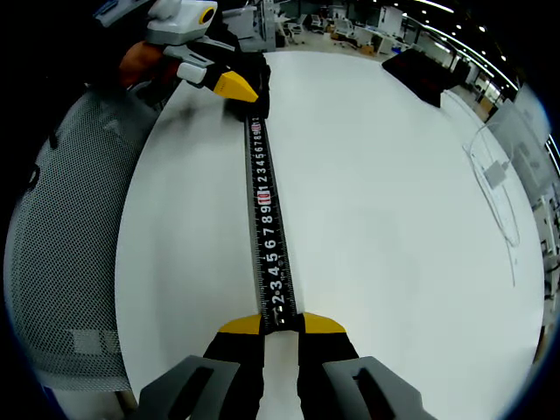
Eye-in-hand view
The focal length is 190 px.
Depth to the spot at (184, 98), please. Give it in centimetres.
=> 26.2 cm.
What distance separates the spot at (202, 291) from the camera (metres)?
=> 0.136 m.
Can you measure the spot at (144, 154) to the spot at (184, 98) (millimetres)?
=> 152 mm.
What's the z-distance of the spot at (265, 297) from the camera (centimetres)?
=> 10.9 cm.
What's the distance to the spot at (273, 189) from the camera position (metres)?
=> 0.144 m.
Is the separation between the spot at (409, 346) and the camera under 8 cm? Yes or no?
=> No.
